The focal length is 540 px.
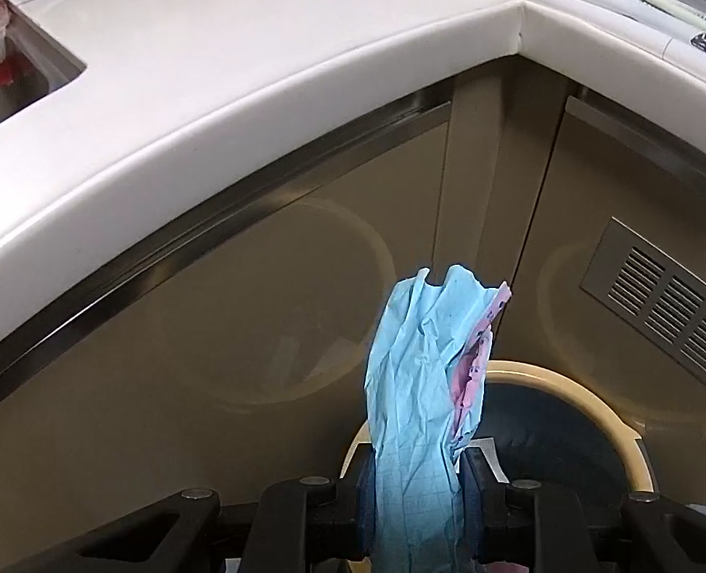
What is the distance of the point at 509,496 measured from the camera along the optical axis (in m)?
0.096

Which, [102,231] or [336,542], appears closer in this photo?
[336,542]

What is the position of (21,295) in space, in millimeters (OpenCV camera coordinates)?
(-128, 0, 182)

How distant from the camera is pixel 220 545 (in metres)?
0.090

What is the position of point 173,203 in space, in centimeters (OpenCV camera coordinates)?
(-7.5, -3.5, 21.7)

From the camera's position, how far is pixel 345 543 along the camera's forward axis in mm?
92

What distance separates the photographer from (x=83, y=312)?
0.218 meters

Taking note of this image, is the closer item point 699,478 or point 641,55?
point 641,55

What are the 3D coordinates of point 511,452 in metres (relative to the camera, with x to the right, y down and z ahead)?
(0.171, 0.181, 0.558)

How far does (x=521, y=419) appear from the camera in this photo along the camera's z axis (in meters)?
0.514

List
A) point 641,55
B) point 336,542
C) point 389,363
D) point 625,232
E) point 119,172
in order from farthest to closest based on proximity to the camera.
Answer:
point 625,232
point 641,55
point 119,172
point 389,363
point 336,542

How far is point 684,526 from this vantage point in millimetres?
72

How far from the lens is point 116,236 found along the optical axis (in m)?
0.204

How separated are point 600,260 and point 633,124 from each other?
0.120m

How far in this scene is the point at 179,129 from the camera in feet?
0.653

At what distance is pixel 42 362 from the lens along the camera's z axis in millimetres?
214

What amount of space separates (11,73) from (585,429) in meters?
0.646

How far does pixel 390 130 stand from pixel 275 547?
271 millimetres

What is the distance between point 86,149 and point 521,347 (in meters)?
0.454

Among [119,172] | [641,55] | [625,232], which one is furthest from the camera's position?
[625,232]

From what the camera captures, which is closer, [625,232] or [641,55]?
[641,55]

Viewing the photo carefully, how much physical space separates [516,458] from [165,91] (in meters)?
0.507

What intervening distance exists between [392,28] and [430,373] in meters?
0.188
